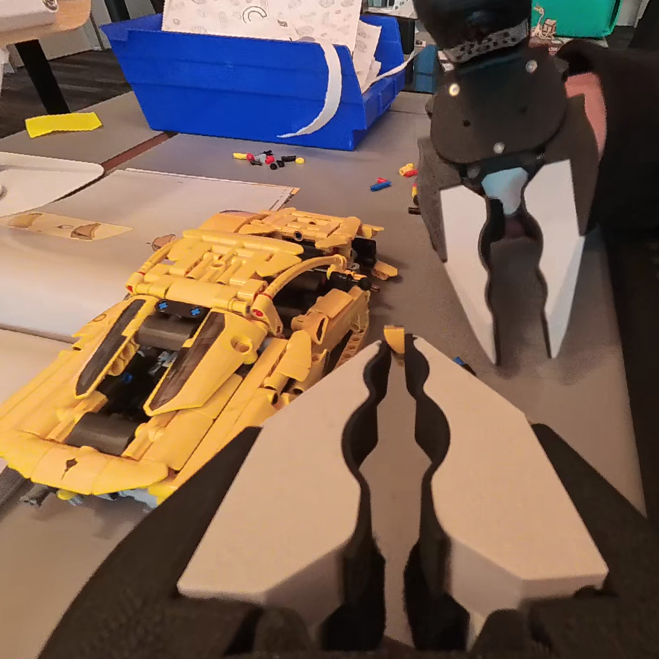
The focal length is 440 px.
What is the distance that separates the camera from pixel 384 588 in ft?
0.535

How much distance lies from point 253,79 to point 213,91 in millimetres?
56

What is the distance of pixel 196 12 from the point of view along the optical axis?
611 mm

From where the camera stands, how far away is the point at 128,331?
0.206 meters

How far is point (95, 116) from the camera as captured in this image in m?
0.676

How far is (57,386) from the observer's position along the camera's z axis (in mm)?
204

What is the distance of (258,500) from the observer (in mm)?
78

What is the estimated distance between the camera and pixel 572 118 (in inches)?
8.77

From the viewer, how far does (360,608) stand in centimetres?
15.8

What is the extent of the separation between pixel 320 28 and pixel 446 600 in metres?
0.637

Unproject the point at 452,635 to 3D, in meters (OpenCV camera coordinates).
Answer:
(0.046, 0.114, 0.146)

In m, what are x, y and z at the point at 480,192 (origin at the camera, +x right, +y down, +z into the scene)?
(0.090, -0.077, 0.255)

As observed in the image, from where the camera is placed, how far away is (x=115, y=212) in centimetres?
44.5

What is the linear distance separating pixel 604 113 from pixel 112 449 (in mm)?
343

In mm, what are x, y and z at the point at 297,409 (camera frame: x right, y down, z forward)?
(-6, 19, 101)

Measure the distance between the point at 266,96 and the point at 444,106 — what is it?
343 mm
